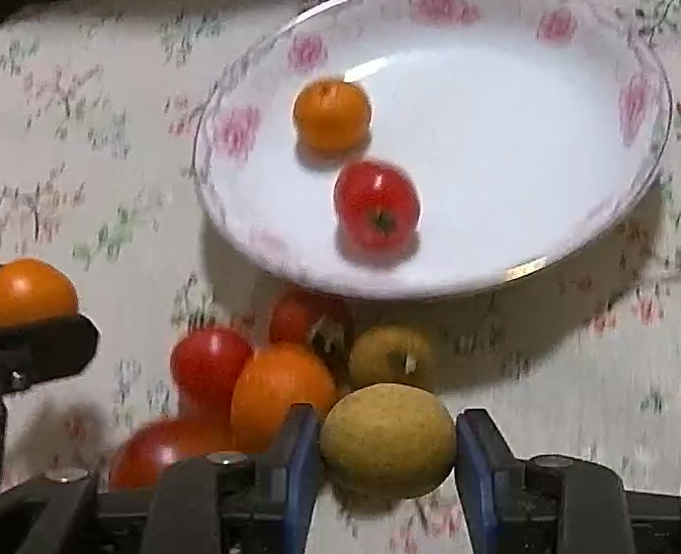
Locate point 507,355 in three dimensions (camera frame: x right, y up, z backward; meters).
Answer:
(0.054, -0.026, -0.234)

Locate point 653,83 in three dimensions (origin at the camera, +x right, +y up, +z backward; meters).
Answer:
(0.116, 0.072, -0.250)

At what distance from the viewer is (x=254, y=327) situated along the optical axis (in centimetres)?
26.4

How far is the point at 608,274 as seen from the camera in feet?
0.80

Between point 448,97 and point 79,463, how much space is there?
20.9 cm

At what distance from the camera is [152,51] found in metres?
0.40

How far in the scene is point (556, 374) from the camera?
0.738 ft

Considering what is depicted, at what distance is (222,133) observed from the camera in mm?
292

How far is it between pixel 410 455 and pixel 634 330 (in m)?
0.12

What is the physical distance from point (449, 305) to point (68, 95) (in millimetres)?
257

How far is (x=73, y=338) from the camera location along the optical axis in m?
0.19

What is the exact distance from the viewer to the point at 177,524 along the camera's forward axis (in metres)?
0.08

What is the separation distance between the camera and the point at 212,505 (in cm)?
8.7

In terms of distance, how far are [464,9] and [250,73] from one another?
0.338ft

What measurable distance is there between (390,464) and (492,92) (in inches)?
8.22

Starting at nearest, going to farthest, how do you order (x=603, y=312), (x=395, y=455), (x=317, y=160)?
(x=395, y=455) < (x=603, y=312) < (x=317, y=160)

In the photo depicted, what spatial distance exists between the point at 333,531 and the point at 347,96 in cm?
16.6

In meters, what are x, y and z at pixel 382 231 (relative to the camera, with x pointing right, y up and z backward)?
(0.014, 0.015, -0.248)

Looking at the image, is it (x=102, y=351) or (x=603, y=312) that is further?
(x=102, y=351)

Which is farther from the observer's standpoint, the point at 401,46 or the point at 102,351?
the point at 401,46

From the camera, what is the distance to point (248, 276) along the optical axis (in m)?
0.28

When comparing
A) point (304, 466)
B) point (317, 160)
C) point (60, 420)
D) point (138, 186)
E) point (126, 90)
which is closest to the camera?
point (304, 466)

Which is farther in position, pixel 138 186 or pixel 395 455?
pixel 138 186
